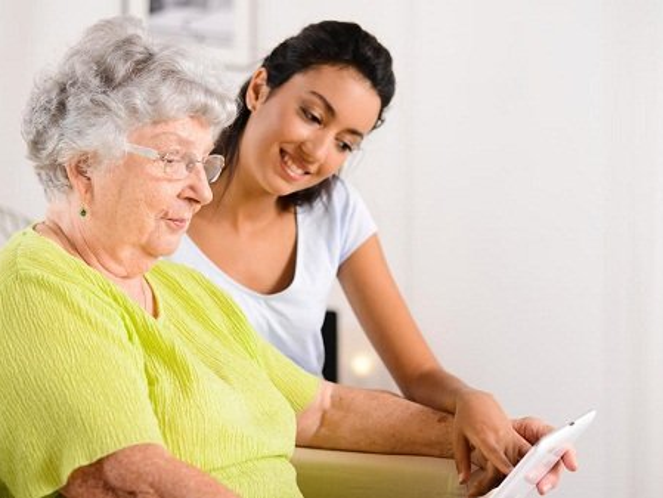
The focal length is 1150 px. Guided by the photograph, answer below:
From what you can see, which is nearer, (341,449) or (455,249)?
(341,449)

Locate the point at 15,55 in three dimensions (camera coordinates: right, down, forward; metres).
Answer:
(-1.01, -0.62, 3.67)

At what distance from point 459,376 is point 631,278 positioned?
71cm

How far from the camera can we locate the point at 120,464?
3.93 feet

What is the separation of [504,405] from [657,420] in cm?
55

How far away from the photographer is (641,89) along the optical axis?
342cm

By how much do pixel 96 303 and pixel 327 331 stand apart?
238cm

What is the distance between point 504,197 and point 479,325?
44cm

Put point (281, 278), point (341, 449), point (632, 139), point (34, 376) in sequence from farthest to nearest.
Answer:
point (632, 139), point (281, 278), point (341, 449), point (34, 376)

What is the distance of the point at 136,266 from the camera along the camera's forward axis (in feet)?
4.80

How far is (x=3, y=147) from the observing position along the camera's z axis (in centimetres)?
366

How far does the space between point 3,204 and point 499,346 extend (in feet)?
5.47

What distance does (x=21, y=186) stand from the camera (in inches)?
146

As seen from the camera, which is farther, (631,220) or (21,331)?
(631,220)

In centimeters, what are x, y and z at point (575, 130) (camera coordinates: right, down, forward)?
(77, -37, 362)

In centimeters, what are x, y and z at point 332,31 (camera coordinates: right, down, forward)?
(0, -41, 217)

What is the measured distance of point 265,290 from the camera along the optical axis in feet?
7.43

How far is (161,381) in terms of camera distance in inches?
53.9

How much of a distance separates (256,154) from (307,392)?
53 centimetres

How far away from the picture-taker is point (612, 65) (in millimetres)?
3490

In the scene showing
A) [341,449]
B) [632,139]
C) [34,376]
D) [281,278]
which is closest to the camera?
[34,376]

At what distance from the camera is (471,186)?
3.83m

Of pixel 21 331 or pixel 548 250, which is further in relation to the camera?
pixel 548 250
